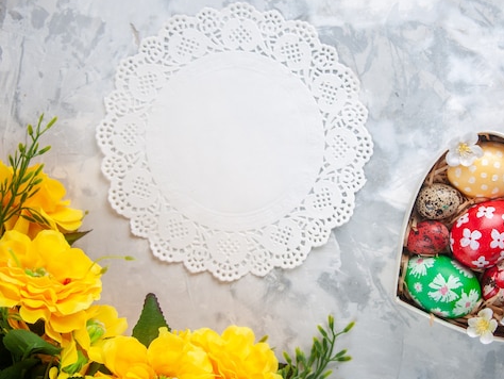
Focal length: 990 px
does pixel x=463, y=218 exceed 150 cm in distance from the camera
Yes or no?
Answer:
No.
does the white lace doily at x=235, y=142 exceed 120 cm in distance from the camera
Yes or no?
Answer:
No.
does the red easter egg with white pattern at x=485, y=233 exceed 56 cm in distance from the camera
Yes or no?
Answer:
Yes.
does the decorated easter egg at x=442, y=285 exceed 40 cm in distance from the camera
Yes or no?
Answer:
Yes.
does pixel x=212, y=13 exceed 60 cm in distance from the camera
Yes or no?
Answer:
Yes.
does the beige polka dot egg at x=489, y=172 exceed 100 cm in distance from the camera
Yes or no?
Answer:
No.
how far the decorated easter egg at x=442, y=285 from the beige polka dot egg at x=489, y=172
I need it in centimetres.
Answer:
Around 8.8 cm.
